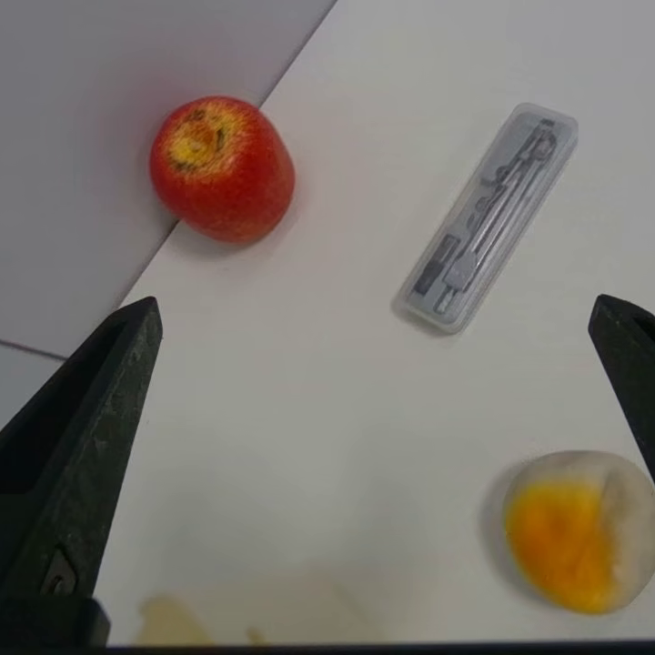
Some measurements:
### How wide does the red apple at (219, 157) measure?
approximately 83 mm

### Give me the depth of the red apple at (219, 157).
approximately 308 mm

